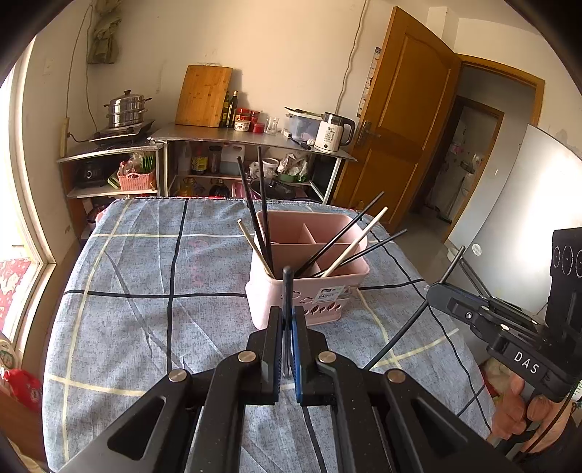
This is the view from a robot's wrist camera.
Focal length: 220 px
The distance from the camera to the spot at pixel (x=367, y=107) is 1.133m.
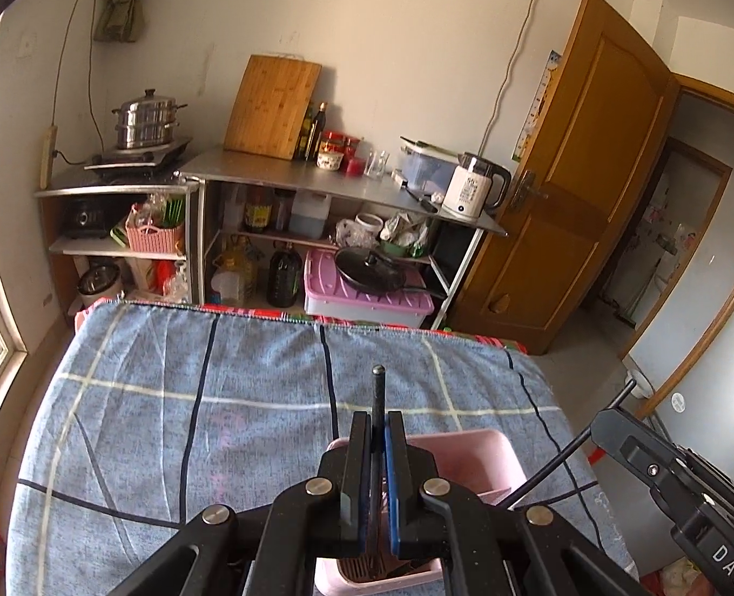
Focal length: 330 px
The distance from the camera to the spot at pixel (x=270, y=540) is 0.054m.
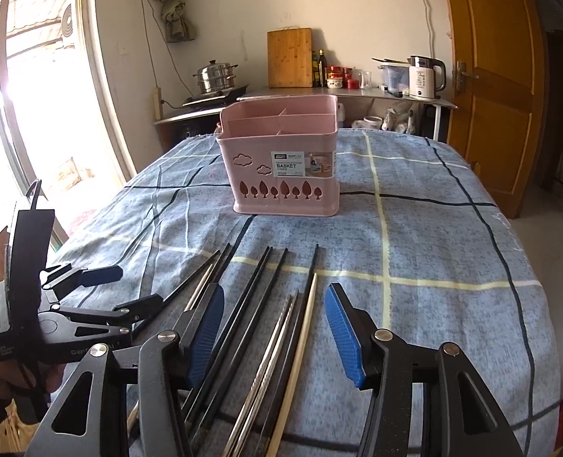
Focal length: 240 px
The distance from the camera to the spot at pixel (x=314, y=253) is 0.257m.
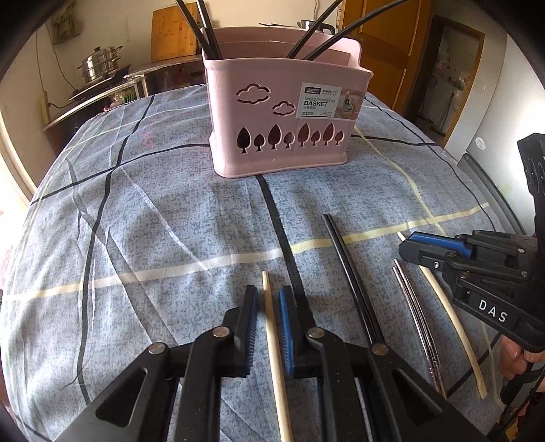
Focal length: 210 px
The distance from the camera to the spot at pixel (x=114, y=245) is 0.136m.
